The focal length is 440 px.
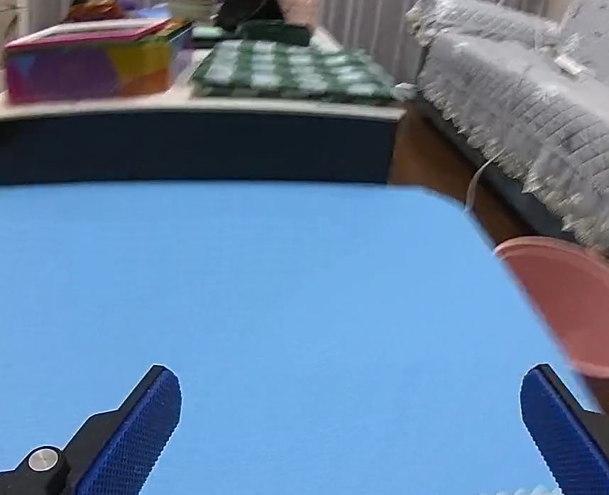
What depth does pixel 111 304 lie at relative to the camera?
1.128 ft

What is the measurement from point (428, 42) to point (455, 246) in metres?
1.52

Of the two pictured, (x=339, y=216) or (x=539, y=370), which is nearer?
(x=539, y=370)

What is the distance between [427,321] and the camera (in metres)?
0.36

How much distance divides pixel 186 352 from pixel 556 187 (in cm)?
92.4

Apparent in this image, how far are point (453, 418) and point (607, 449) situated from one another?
9.14 inches

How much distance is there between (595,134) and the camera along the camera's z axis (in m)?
0.76

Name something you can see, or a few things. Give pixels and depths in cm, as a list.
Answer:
- blue cloth (209,322): 34.0 cm

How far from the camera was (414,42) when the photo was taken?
2185 millimetres

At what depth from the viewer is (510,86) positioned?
1.09 m

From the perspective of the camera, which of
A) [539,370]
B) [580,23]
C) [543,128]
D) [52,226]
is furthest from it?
[580,23]

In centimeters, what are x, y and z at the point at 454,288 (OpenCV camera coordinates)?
(14.1, 3.9, 39.5)

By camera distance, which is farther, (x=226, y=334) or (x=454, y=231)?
(x=454, y=231)

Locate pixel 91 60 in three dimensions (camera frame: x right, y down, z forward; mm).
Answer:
(-264, -224, 452)

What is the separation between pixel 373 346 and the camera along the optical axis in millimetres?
331

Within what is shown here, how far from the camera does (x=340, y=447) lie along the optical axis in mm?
256

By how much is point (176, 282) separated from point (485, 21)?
1839 mm

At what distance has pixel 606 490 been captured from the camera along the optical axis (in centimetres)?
5.7
